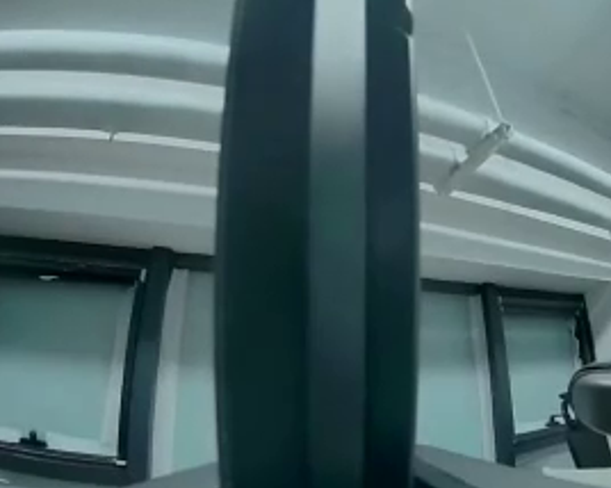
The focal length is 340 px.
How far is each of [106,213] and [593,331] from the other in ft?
8.996

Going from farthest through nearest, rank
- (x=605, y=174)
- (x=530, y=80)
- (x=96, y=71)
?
1. (x=530, y=80)
2. (x=605, y=174)
3. (x=96, y=71)

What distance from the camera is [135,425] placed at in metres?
1.113

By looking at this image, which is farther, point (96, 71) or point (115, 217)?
point (115, 217)

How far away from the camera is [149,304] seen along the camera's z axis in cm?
131.9

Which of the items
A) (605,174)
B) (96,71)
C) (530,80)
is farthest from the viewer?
(530,80)

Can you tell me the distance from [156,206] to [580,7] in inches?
101.39

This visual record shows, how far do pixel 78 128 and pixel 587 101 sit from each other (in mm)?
3155

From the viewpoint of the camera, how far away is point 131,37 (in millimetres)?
811

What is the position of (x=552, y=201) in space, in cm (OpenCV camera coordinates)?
(110.9, -21.4, 131.6)

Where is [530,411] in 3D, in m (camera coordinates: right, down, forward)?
(1.236, 0.925, 1.517)

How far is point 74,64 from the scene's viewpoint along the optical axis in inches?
31.96

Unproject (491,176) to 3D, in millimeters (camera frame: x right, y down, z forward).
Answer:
(717, -276, 1213)

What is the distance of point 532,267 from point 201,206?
5.190ft

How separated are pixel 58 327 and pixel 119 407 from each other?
423 millimetres

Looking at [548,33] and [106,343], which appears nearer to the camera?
[106,343]

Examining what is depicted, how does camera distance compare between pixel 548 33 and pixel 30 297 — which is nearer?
pixel 30 297

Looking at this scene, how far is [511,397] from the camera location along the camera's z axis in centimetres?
141.9

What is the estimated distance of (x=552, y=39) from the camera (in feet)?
5.660

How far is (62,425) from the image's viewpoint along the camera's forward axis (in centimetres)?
112.3

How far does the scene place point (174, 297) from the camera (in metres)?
1.426

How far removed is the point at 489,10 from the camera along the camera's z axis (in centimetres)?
165.3

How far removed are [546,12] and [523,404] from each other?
7.698 feet
